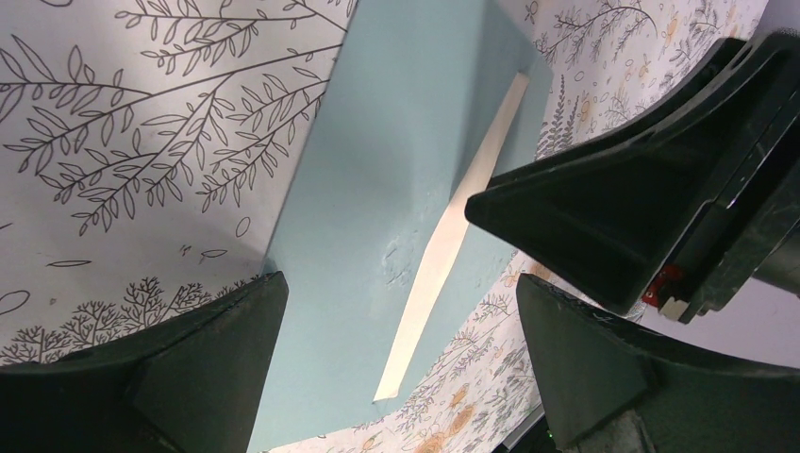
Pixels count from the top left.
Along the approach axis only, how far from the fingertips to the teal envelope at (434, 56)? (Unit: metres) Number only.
0.073
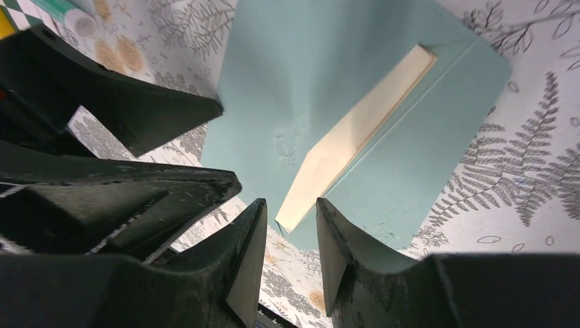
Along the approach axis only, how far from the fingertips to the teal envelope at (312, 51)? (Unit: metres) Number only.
0.066
